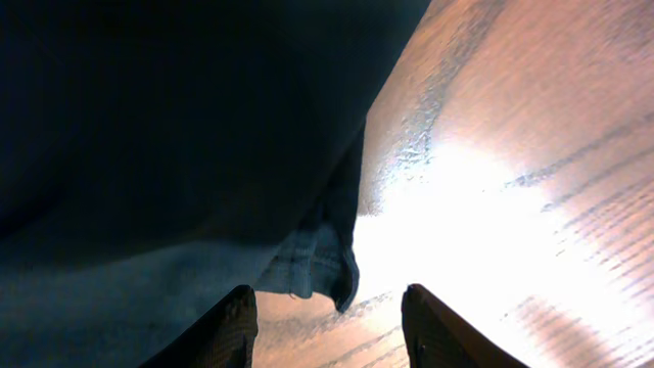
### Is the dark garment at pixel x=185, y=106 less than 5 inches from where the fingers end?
yes

